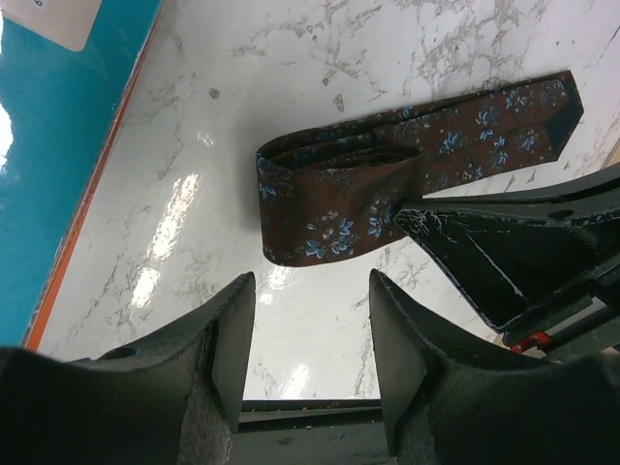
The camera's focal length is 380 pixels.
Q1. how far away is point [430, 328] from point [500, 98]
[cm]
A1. About 25.7 cm

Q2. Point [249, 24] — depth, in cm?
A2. About 18.0 cm

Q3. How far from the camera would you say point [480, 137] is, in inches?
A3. About 11.3 in

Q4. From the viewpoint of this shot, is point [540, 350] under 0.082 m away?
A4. No

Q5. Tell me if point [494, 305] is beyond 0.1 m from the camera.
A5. Yes

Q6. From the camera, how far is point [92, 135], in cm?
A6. About 12.8 cm

